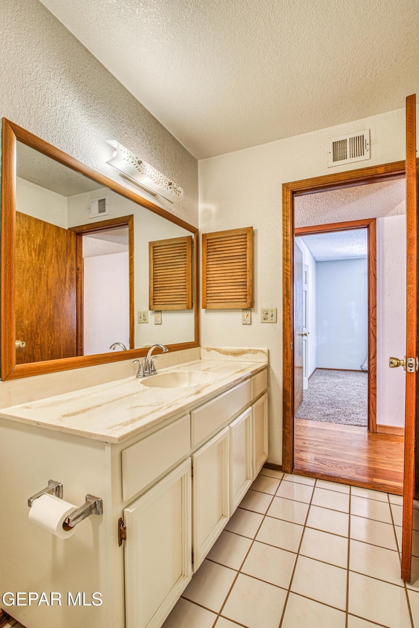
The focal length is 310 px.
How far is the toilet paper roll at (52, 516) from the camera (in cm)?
85.1
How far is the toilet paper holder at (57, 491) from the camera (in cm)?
86.7
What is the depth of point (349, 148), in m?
2.057
